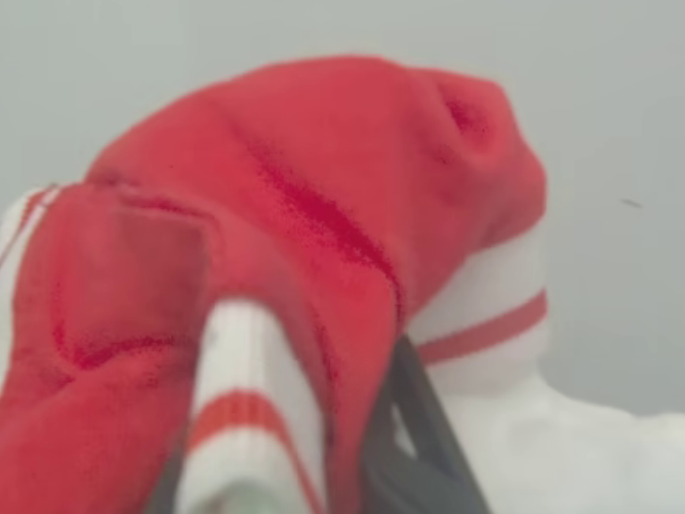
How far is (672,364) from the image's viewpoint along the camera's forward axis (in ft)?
1.79

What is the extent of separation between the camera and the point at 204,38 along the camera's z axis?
0.60 meters

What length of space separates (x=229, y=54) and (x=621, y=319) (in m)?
0.32

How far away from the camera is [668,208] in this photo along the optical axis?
52.1 cm

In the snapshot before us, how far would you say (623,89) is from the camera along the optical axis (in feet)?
1.67

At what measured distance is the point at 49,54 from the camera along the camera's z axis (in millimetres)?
648

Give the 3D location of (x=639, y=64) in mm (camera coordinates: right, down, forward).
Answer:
(175, -114, 504)

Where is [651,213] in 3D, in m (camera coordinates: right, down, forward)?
(0.191, -0.027, 0.524)

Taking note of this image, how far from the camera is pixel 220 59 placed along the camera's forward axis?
1.961 feet

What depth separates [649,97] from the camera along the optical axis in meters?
0.51

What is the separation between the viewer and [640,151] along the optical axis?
0.52 metres

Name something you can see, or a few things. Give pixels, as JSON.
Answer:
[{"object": "garment", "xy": [317, 163]}]
